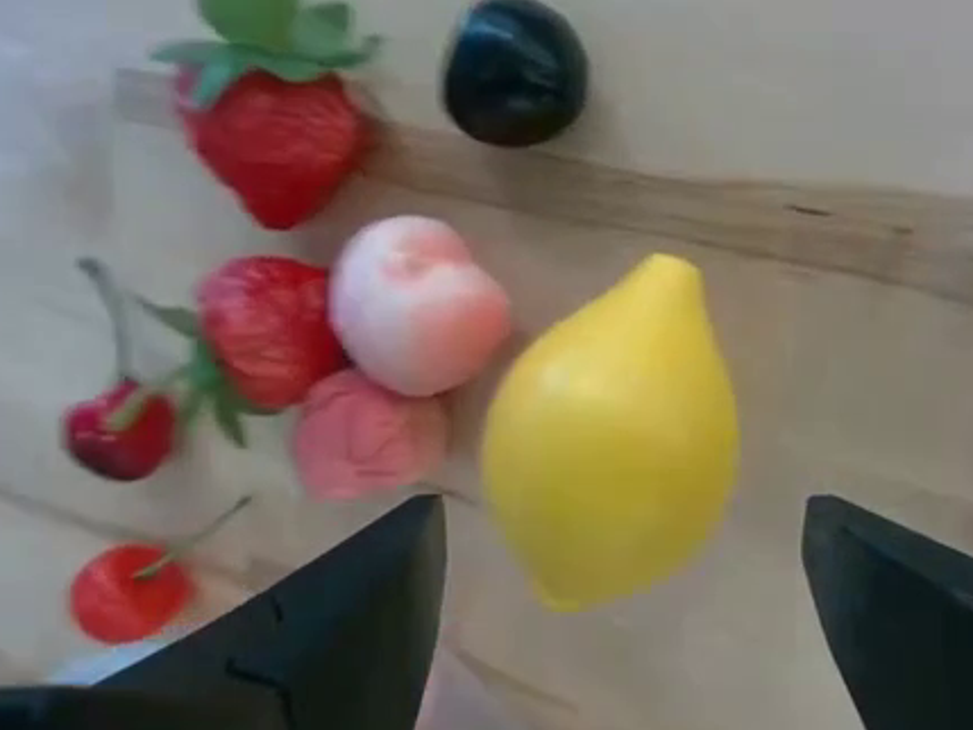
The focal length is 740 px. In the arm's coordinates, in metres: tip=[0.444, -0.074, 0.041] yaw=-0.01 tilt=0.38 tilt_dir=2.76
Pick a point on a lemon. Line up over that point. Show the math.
Lemon: at (606, 434)
Where the gripper would land: (658, 516)
Offset right in the picture ~ -0.008 m
Offset up in the picture ~ 0.013 m
Picture right, in the arm's axes = (cos(yaw), sin(yaw)) = (cos(-0.01), sin(-0.01)) = (1.000, -0.010)
Picture up, in the arm's axes = (-sin(yaw), cos(yaw)) = (0.010, 1.000)
Move = offset right * picture right + offset up * picture up = -0.008 * (1.000, -0.010) + 0.013 * (0.010, 1.000) = (-0.008, 0.013) m
Target = tip + move = (0.444, -0.074) + (-0.008, 0.013) = (0.436, -0.061) m
Length of the move = sqrt((-0.008)**2 + 0.013**2) = 0.015 m
Already lined up (within 0.02 m)? 0.015 < 0.02, so yes
